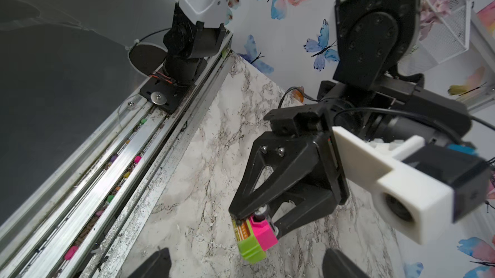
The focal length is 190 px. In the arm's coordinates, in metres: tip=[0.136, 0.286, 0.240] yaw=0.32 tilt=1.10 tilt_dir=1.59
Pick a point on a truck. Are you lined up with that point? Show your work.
Truck: at (258, 236)
Where the gripper would land if it went straight down: (160, 273)
Gap right in the image ≈ 0.027 m
Gap up in the image ≈ 0.018 m
Image right, in the arm's axes = (cos(yaw), sin(yaw)) = (cos(0.32), sin(0.32)) = (0.949, 0.315)
Image up, in the arm's axes = (-sin(yaw), cos(yaw)) = (-0.315, 0.949)
Move = gap right * image right + gap up * image up = 0.027 * (0.949, 0.315) + 0.018 * (-0.315, 0.949) = (0.020, 0.026) m
Goal = tip + move = (0.136, 0.286) + (0.020, 0.026) = (0.156, 0.312) m
Distance to move = sqrt(0.020^2 + 0.026^2) = 0.033 m
Lined up (within 0.02 m)? 0.033 >= 0.02, so no
